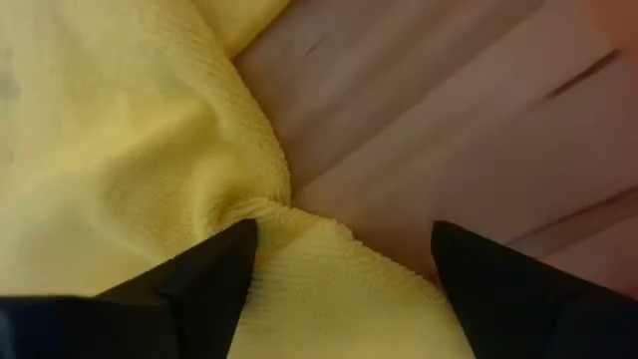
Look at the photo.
Is it more than 5.9 inches from the camera to the surface at [389, 22]?
No

What distance is there between the surface at [92, 178] and the surface at [389, 22]? Tell me briefly.
The real-world distance between the surface at [92, 178] and the surface at [389, 22] is approximately 4 inches.

From where the camera is, is the surface at [544, 221] the more distant one compared to the surface at [268, 192]?
No

Relative to the surface at [485, 227], how far back does the surface at [17, 91] sit? Tell me briefly.
The front-to-back separation from the surface at [485, 227] back to the surface at [17, 91] is 1 inch.

Measure how far the surface at [268, 192] and the surface at [419, 114] are from each other. Tell me briefly.
The surface at [268, 192] and the surface at [419, 114] sit about 2 inches from each other.

